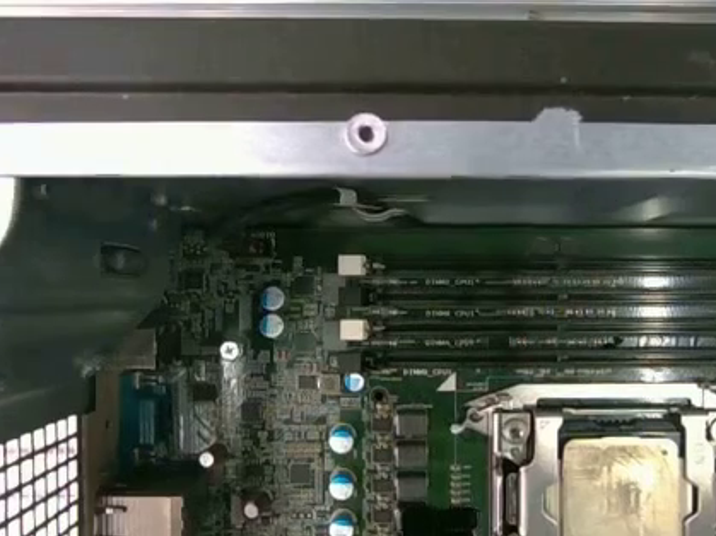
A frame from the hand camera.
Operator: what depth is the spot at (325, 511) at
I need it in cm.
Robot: 22.6
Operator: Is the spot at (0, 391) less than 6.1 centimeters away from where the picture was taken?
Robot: no
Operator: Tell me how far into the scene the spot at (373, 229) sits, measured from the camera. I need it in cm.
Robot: 22.5
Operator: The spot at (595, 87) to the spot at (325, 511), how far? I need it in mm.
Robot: 183
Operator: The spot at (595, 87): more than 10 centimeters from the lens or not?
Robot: no
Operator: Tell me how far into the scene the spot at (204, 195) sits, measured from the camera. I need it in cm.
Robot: 16.5
